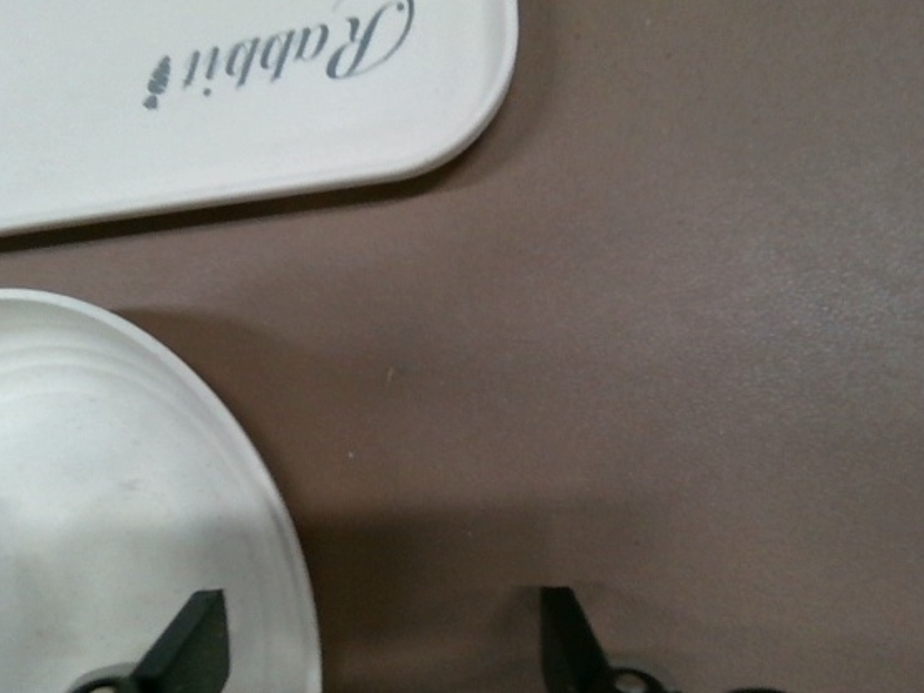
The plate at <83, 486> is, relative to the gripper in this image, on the left.
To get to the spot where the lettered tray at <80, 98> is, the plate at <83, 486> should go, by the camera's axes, 0.4 inches to the left, 4.8 inches up and 0.6 inches forward.
